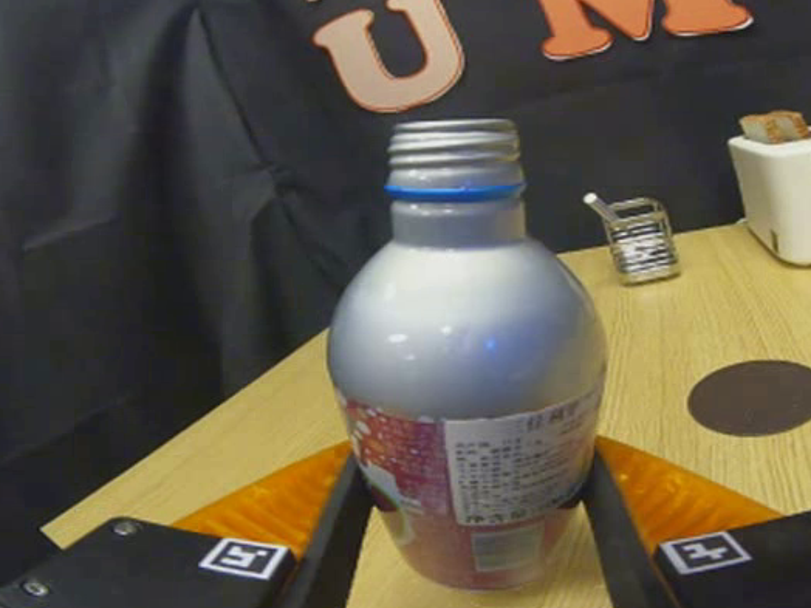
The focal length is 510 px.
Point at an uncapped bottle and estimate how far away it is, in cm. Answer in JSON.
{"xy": [468, 355], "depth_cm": 9.6}
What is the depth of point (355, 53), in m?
1.02
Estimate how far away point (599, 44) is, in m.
0.81
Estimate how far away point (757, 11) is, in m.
0.65
